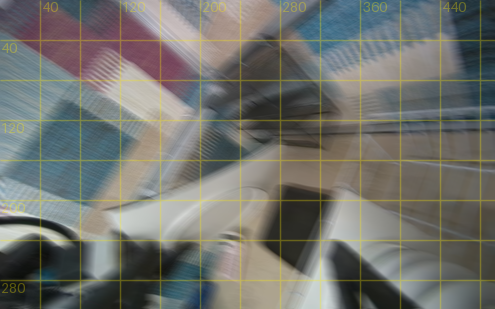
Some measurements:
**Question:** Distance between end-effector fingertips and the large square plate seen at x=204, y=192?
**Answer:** 11.6 centimetres

